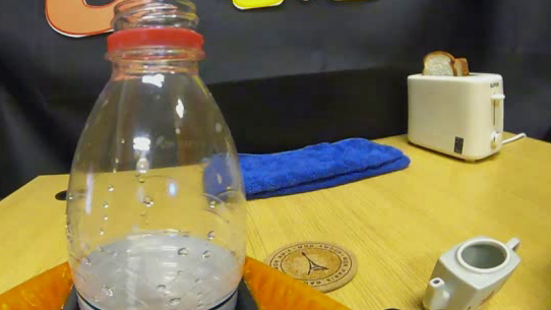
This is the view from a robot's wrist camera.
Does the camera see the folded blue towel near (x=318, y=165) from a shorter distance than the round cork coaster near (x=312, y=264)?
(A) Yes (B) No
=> (B) No
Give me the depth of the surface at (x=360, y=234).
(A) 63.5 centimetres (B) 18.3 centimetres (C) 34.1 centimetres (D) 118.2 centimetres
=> (C) 34.1 centimetres
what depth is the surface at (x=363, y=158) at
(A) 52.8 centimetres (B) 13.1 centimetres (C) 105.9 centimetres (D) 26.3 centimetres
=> (A) 52.8 centimetres
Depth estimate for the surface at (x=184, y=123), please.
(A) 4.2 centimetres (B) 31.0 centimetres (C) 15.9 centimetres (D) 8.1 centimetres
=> (D) 8.1 centimetres
